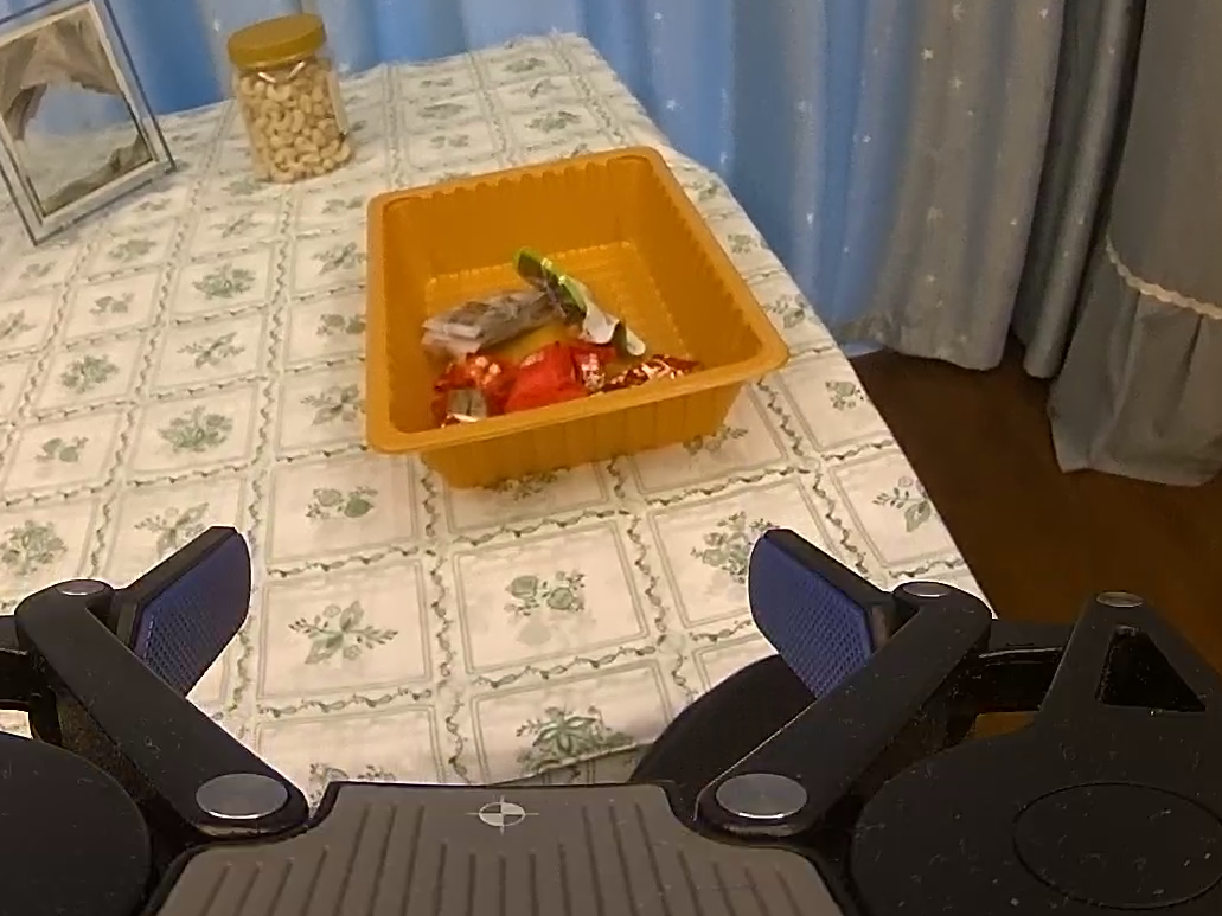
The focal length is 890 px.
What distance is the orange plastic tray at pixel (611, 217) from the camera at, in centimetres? 65.1
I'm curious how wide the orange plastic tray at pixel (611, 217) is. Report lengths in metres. 0.215
